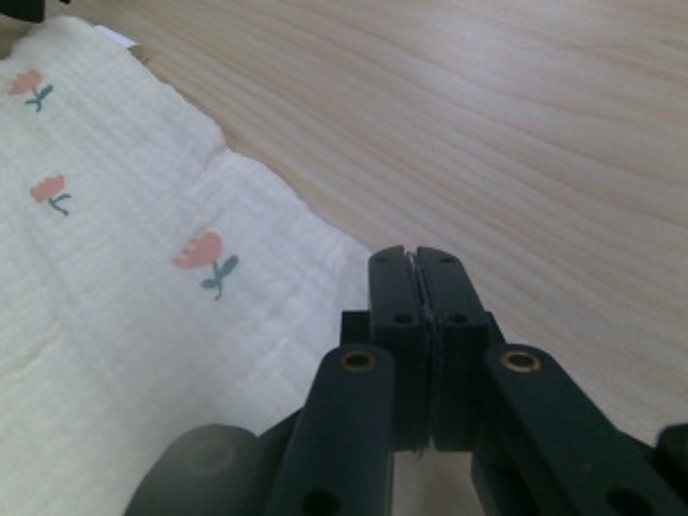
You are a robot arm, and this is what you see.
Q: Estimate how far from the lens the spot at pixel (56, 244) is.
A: In camera coordinates, the spot at pixel (56, 244) has a depth of 178 millimetres.
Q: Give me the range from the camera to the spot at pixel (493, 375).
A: In this image, the depth of the spot at pixel (493, 375) is roughly 66 millimetres.
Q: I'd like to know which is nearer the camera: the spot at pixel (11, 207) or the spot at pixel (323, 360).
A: Between the spot at pixel (11, 207) and the spot at pixel (323, 360), the one closer to the camera is the spot at pixel (323, 360).
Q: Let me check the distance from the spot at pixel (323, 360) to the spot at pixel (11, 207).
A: The actual distance between the spot at pixel (323, 360) and the spot at pixel (11, 207) is close to 184 millimetres.
